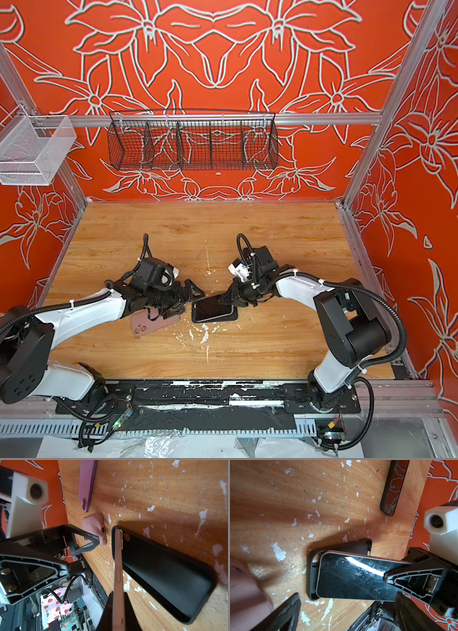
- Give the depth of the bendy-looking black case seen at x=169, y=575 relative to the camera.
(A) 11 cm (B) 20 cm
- A
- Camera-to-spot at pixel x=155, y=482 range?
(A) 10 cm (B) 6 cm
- A
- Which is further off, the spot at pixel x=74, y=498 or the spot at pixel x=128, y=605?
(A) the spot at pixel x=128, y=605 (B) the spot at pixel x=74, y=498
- B
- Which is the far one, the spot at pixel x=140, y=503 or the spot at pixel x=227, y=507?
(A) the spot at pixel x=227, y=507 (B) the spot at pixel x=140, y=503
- B
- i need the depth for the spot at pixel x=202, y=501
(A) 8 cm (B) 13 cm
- A
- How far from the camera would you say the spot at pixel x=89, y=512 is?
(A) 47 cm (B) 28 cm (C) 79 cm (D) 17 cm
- B
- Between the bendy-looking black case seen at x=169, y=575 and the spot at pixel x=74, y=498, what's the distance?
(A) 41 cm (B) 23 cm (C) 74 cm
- A
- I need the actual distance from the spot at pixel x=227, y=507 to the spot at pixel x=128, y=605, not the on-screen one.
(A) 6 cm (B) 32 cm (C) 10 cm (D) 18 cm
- C
